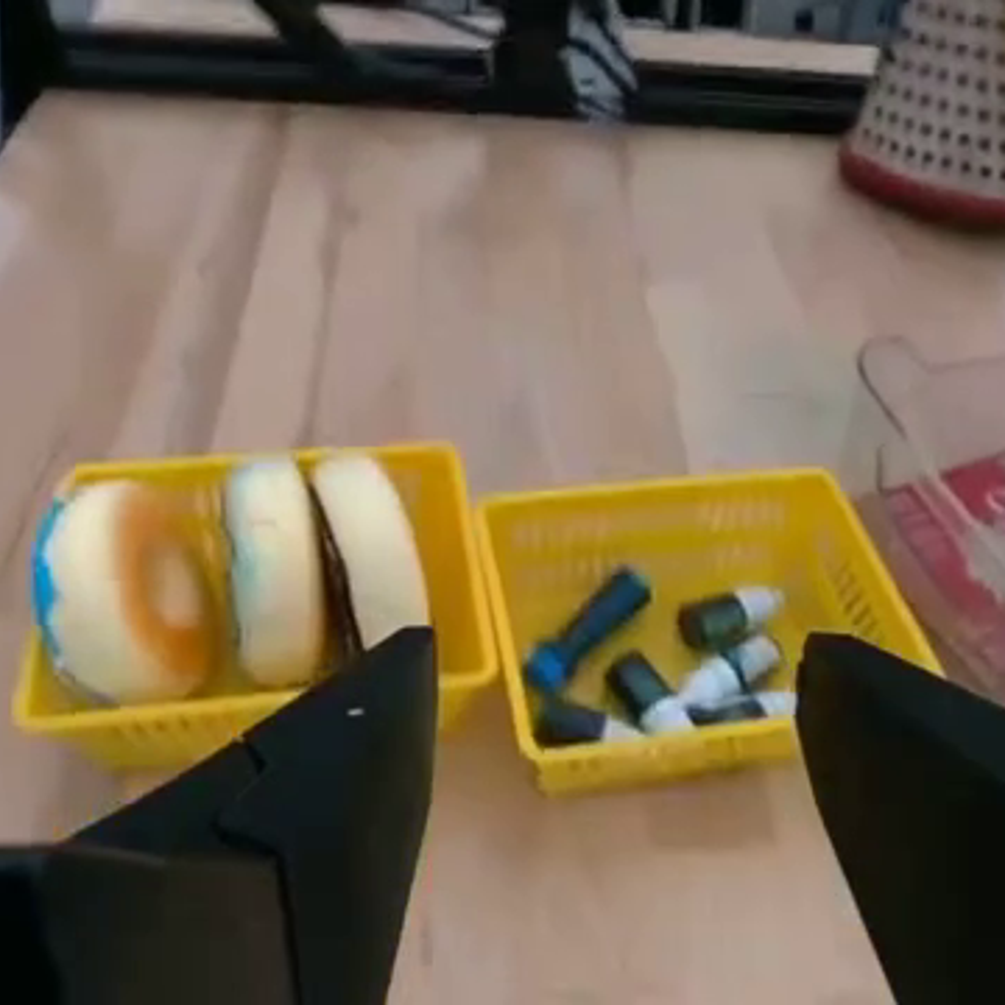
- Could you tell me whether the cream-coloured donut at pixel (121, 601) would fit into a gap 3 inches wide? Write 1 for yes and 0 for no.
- 1
